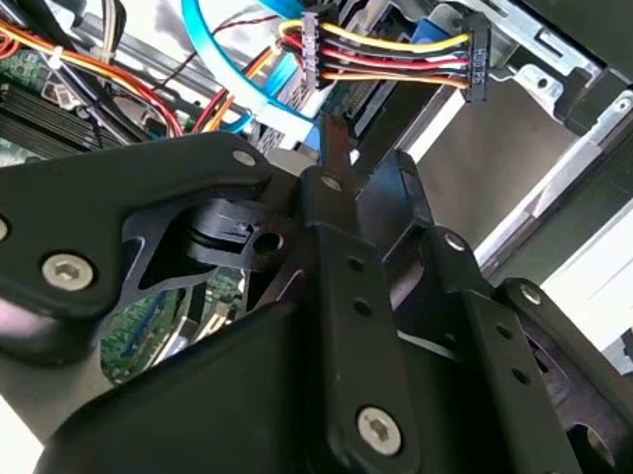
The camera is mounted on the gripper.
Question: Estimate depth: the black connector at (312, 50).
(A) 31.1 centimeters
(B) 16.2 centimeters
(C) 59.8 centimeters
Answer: (B) 16.2 centimeters

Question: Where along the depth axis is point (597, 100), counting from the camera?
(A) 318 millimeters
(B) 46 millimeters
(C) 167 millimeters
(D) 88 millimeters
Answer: (C) 167 millimeters

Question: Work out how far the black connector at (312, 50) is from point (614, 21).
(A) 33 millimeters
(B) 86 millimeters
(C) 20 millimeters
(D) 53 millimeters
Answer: (B) 86 millimeters

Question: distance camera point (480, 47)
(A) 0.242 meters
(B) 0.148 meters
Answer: (B) 0.148 meters

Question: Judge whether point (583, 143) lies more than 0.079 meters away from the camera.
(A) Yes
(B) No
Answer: (A) Yes

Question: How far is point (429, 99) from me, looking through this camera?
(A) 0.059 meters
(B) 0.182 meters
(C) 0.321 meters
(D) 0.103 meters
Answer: (B) 0.182 meters

